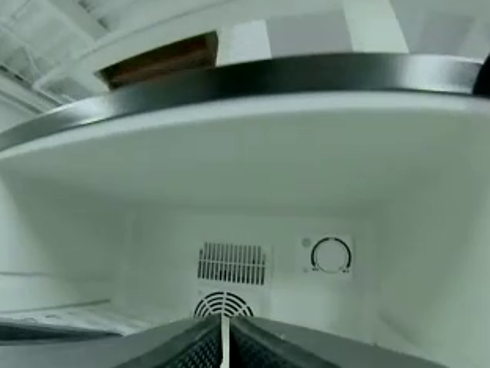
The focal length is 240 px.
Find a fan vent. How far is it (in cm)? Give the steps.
Pixel: (223, 266)
Edges: (199, 262), (266, 265)
Size in the image = sqrt((266 - 199)^2 + (265 - 262)^2) = 67 px
Physical size: about 10.2 cm
Depth = focal length * physical size / size in the image = 240 * 10.2 / 67 = 36.5 cm
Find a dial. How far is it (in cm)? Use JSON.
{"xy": [330, 257], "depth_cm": 29.8}
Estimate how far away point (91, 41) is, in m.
1.995
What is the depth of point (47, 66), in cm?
248.6
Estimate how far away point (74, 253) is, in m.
0.307
